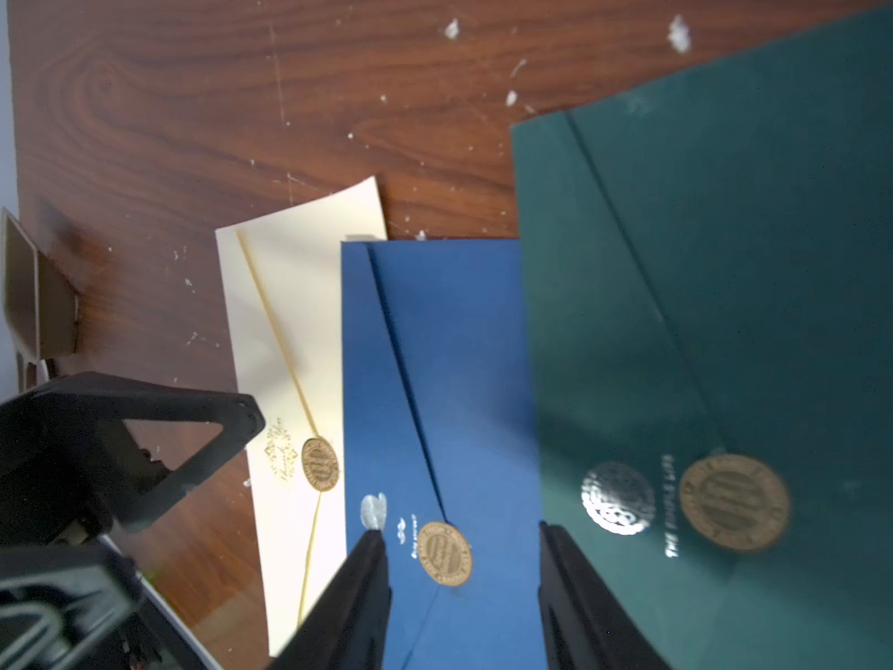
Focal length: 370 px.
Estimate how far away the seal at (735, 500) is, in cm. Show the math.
Real size ≈ 2.5 cm
Edge pixels: (735, 454), (735, 550)
Apparent size = 550 - 454 = 96 px
Distance = focal length · real size / apparent size = 370 · 2.5 / 96 = 9.6 cm
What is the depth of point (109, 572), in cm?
8.9
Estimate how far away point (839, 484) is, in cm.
9.4
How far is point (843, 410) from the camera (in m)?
0.094
